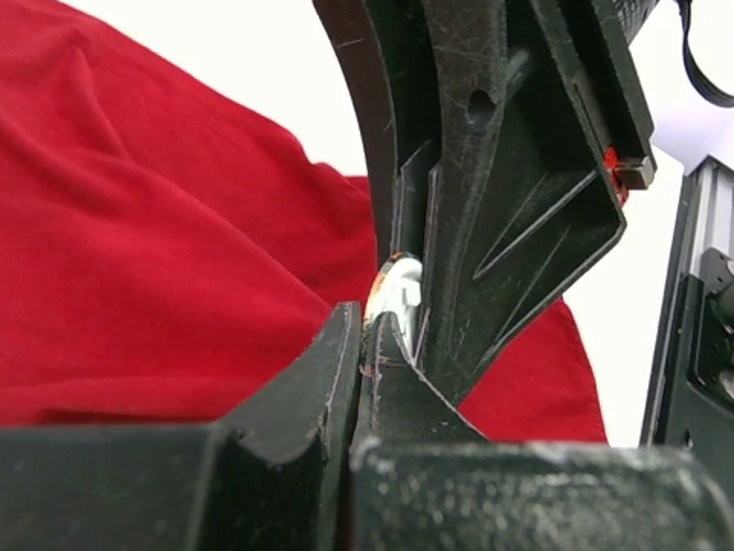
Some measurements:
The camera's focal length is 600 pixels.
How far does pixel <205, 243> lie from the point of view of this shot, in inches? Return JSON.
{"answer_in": 14.2}
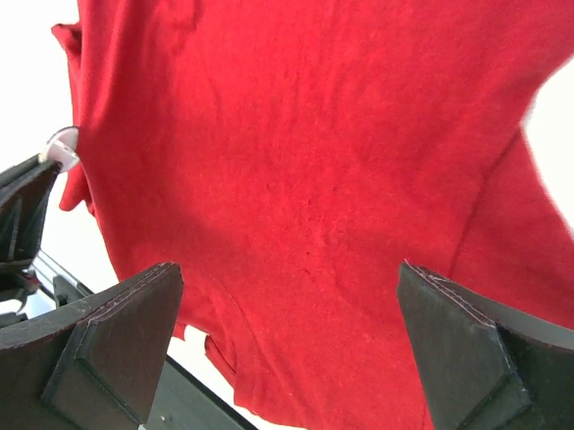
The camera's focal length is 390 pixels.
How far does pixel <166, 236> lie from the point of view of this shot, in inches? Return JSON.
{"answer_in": 14.9}
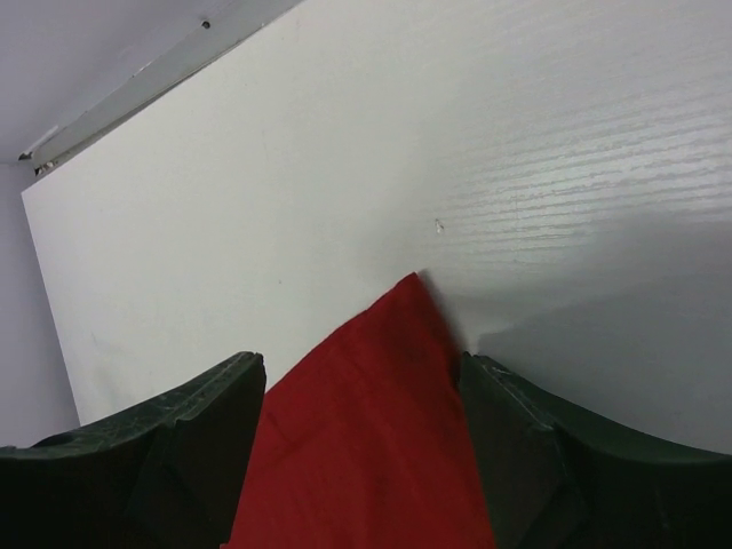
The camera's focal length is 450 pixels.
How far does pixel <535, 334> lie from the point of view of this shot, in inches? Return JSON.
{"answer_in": 5.2}
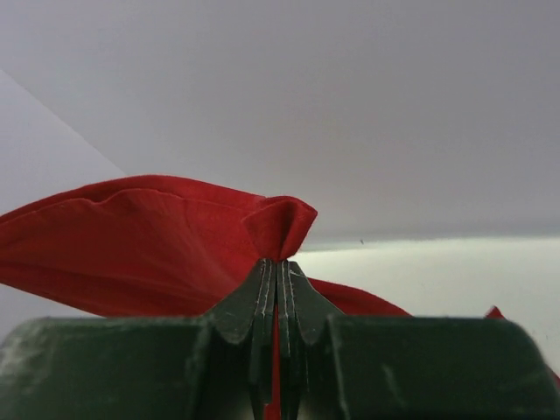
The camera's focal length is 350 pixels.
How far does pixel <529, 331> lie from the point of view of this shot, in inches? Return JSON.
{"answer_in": 20.2}
